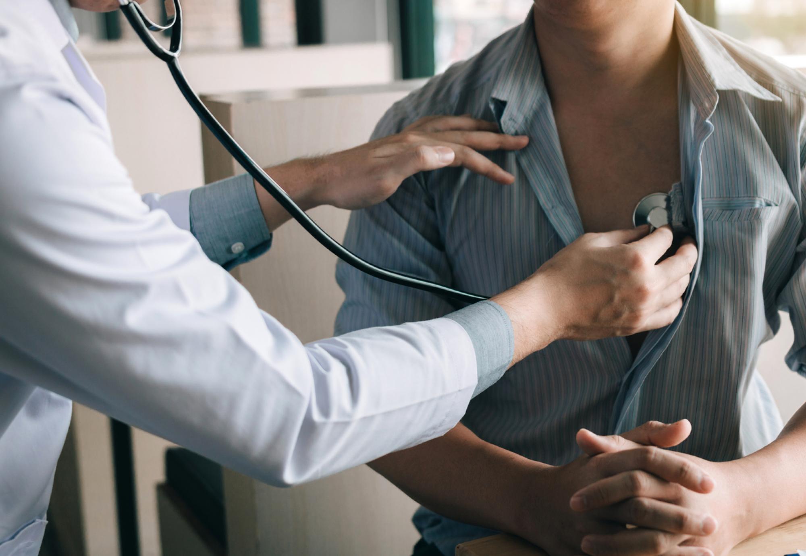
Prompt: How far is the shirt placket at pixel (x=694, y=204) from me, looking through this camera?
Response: ~1.354 m.

